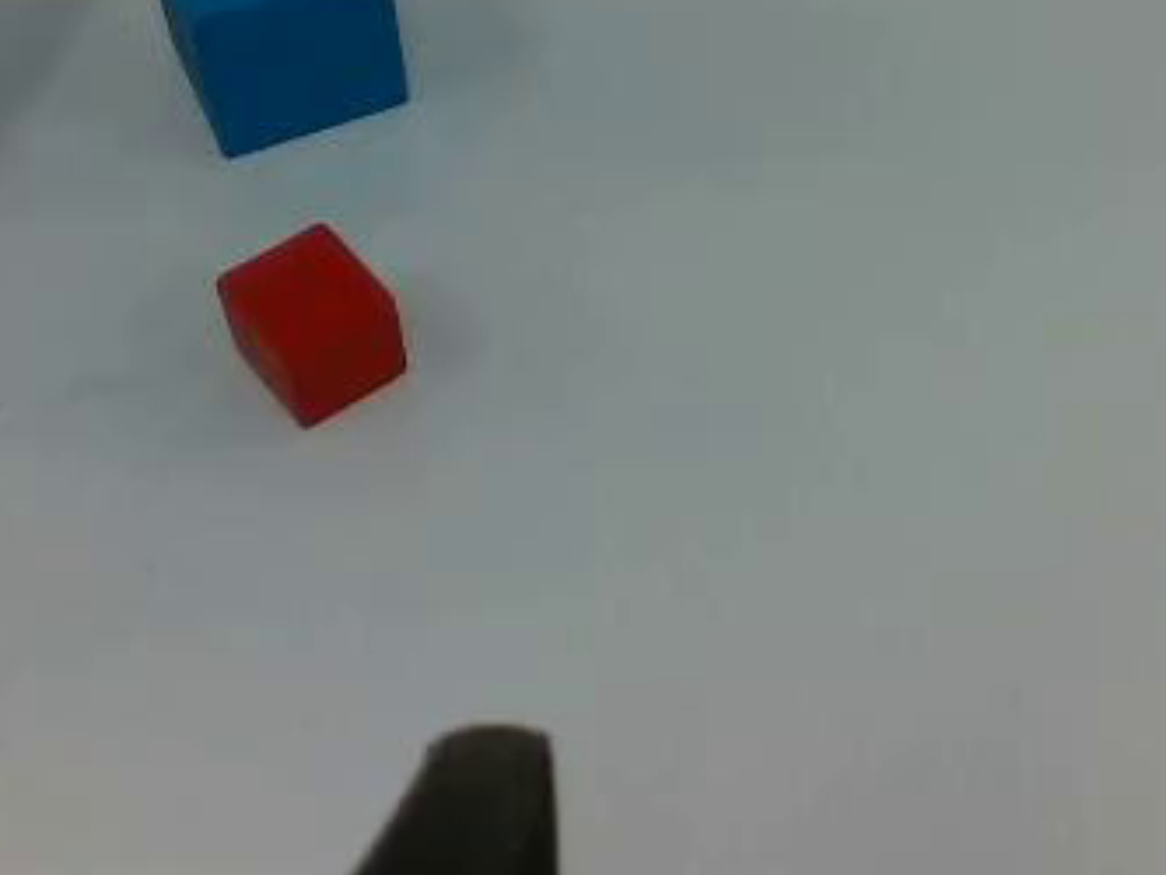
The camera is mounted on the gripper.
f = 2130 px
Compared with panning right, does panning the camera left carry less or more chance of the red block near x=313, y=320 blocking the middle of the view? More.
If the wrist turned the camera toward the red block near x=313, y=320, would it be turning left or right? Left.
